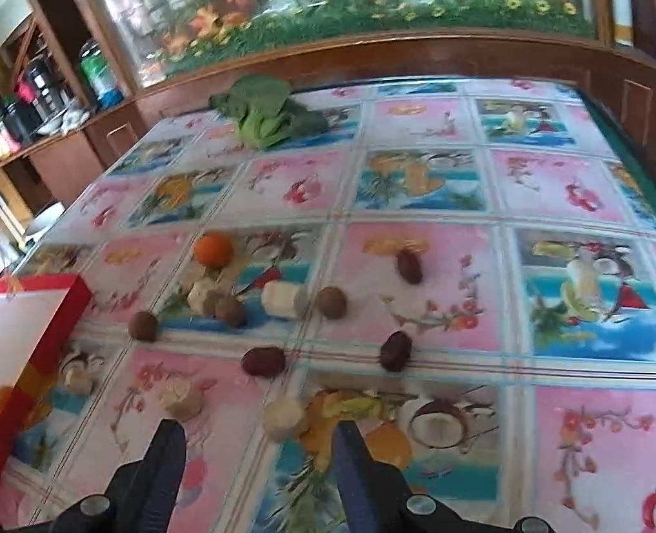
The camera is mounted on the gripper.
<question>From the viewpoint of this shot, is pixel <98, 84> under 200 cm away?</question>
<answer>Yep</answer>
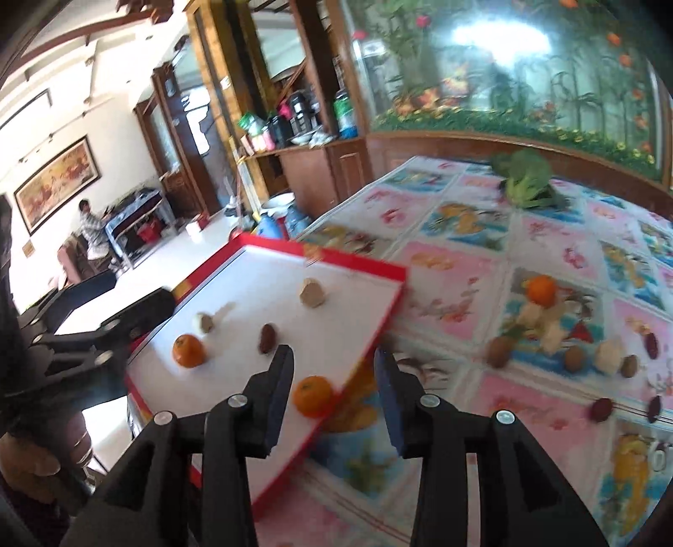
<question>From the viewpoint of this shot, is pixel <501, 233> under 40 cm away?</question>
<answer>Yep</answer>
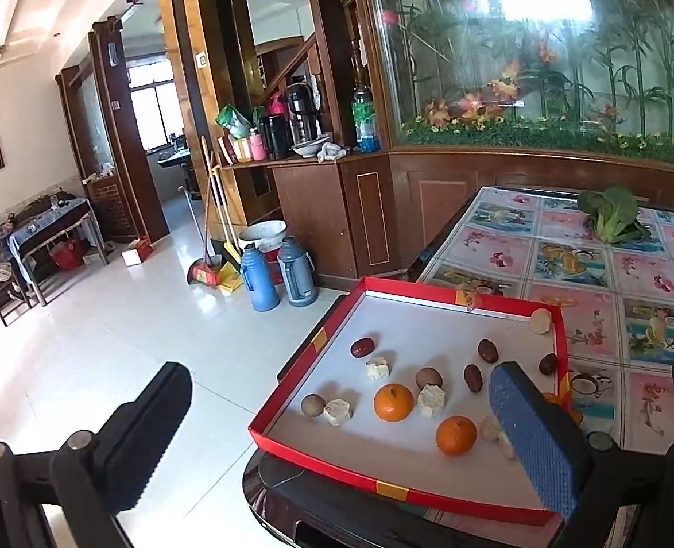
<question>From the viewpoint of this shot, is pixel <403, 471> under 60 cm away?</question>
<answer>Yep</answer>
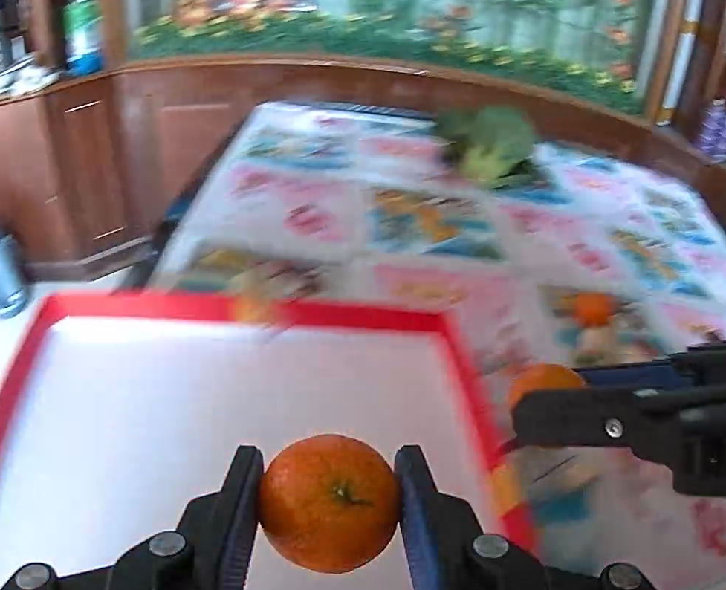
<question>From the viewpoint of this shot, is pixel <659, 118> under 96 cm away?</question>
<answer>Nope</answer>
